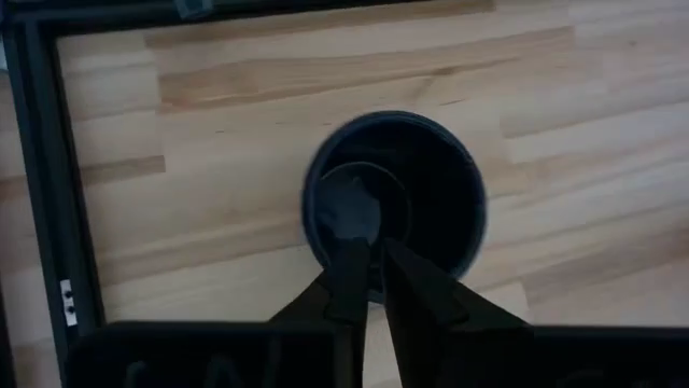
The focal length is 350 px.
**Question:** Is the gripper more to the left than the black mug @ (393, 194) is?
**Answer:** yes

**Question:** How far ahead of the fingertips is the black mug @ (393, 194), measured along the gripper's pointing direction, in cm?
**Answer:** 15.8

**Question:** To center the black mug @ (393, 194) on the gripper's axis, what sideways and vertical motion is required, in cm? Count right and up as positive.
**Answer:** [2.5, -3.5]

